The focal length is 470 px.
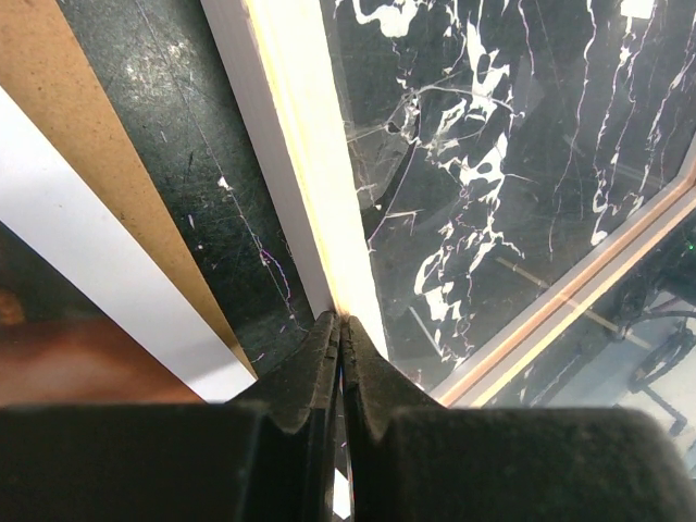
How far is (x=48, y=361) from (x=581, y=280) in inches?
12.48

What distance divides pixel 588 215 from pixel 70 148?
0.926ft

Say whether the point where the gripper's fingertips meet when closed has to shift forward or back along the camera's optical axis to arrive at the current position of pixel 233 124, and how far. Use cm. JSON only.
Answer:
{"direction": "back", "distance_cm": 3.7}

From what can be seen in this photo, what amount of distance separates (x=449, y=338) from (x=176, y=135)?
0.188m

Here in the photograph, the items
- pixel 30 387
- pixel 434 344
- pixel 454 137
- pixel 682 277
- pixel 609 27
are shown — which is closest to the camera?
pixel 30 387

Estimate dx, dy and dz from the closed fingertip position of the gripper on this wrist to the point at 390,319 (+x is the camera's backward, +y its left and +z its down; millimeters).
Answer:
(-54, -21, 6)

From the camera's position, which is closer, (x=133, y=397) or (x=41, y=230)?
(x=41, y=230)

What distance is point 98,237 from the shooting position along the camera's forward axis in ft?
0.328

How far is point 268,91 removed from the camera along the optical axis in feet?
0.322

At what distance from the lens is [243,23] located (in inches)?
3.67

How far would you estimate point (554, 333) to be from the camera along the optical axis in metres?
0.314

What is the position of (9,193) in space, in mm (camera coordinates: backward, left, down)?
(-86, 62, -13)

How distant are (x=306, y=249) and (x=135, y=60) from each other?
0.062 m

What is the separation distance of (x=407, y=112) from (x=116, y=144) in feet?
0.282

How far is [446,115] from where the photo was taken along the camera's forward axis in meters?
0.158

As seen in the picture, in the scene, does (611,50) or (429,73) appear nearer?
(429,73)

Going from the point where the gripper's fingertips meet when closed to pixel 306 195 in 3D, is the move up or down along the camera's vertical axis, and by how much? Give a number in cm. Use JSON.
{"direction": "up", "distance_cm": 3.5}

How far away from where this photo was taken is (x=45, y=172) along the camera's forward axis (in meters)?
0.087

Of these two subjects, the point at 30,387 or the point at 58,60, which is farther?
the point at 30,387

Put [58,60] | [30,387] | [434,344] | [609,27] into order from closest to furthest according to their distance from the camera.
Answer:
[58,60] → [30,387] → [609,27] → [434,344]

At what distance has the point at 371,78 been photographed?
0.131m

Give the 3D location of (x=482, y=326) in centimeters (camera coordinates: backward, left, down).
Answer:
(-27.2, -7.8, 3.8)

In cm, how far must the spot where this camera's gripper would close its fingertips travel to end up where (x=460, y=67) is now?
9.0

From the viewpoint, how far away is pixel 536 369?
15.62 inches

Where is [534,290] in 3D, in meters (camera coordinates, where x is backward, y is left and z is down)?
(-0.294, -0.117, 0.019)

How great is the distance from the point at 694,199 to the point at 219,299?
39.6 centimetres

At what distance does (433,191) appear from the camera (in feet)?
0.575
